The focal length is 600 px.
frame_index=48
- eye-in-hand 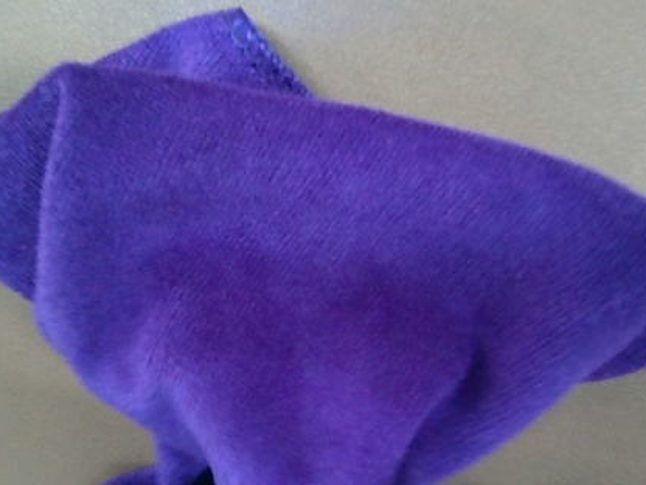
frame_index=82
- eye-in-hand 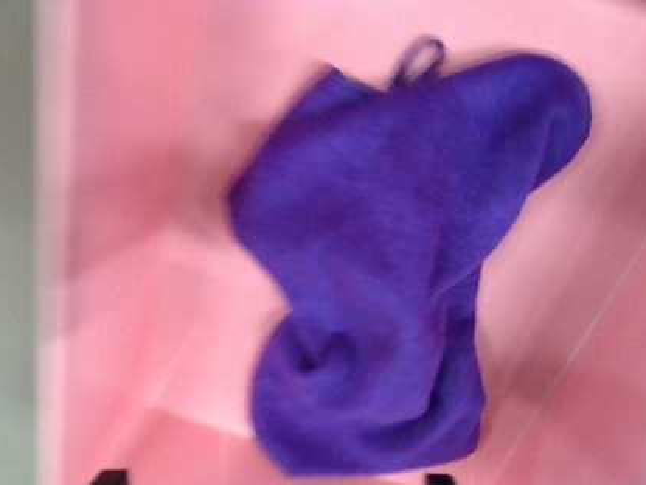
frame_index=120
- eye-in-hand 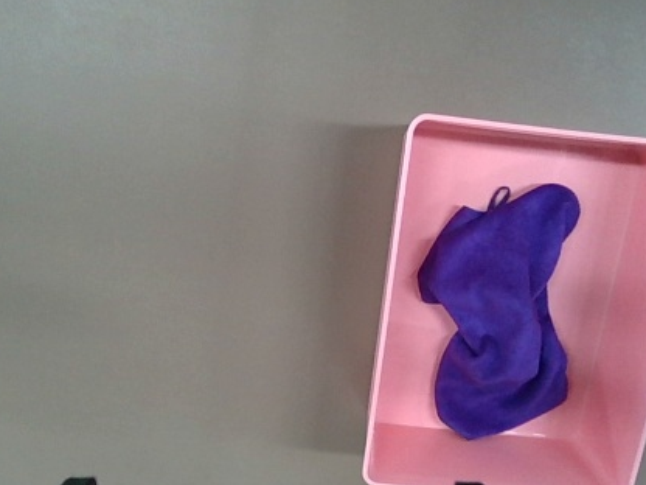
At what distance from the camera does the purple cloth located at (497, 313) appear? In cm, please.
56.0cm
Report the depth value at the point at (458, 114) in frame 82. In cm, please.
24.1cm
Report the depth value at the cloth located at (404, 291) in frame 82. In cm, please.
26.2cm
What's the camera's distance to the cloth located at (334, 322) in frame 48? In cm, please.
12.3cm
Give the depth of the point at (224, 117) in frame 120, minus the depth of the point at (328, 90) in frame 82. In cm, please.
29.8cm
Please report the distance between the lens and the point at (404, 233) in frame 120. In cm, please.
57.9cm
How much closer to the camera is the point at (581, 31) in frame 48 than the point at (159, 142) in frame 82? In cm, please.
13.0cm
